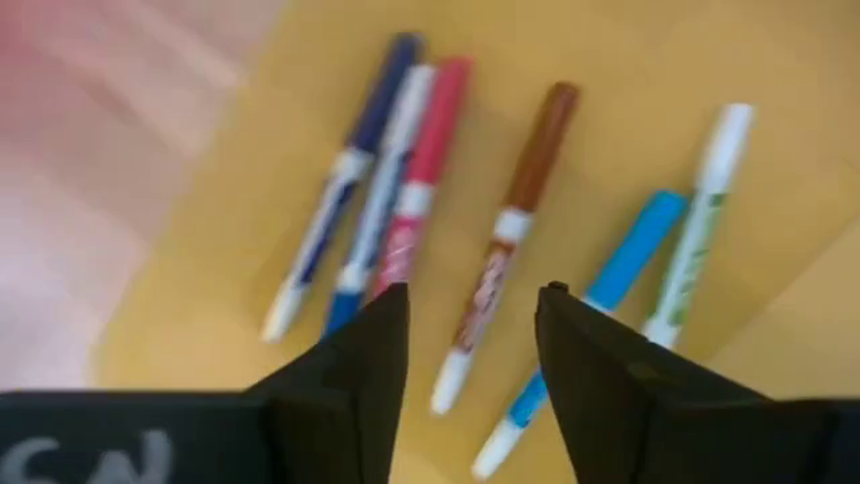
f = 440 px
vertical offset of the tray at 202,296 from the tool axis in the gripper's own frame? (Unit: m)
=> Go 0.04 m down.
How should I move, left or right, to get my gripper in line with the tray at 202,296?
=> Left, judging by the image.
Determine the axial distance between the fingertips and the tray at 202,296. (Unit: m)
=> 0.09 m.
